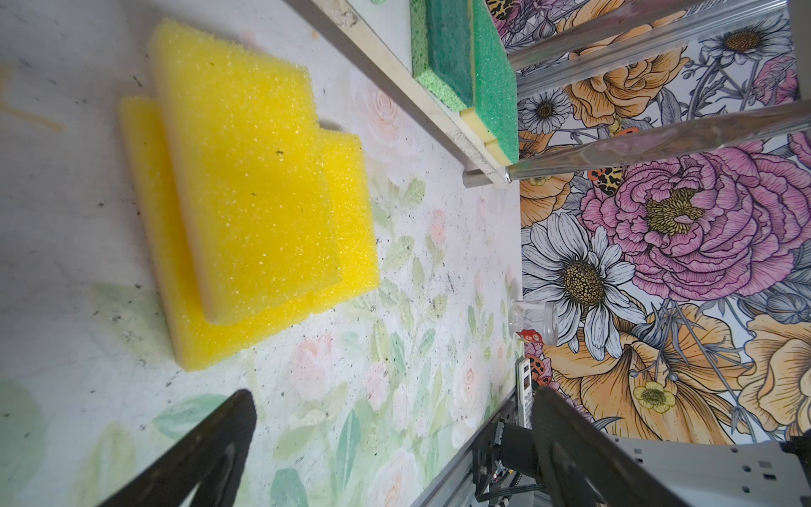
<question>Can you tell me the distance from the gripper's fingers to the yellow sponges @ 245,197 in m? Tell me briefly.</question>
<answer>The gap is 0.103 m.</answer>
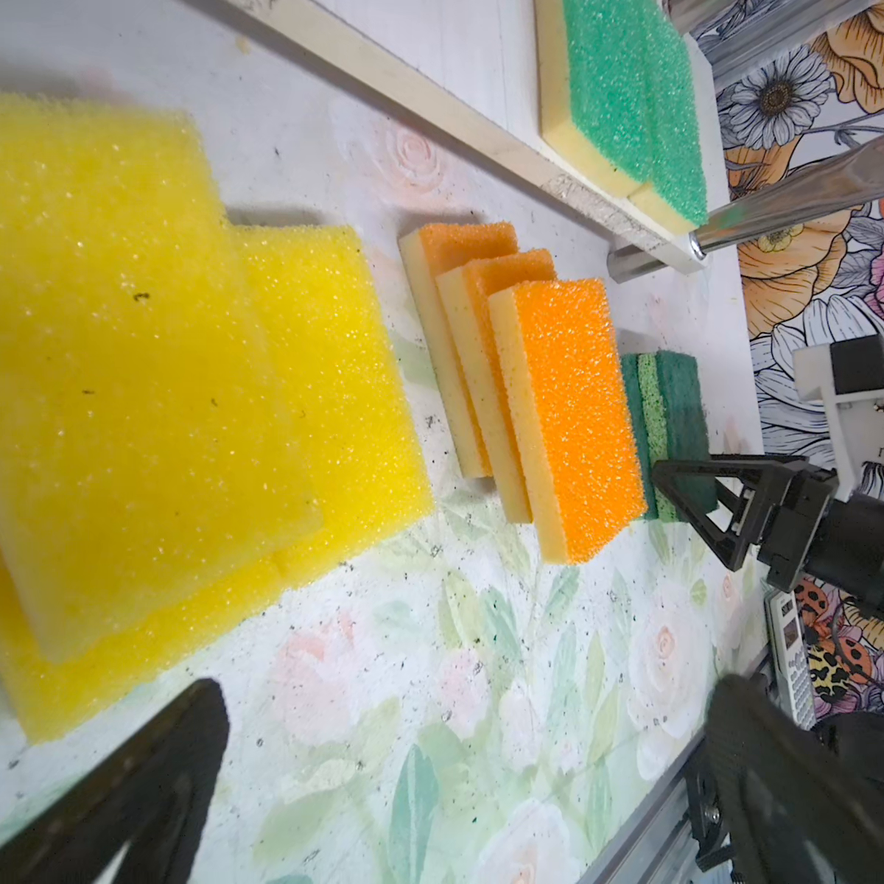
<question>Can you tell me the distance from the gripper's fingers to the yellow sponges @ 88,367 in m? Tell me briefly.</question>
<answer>The gap is 0.109 m.</answer>
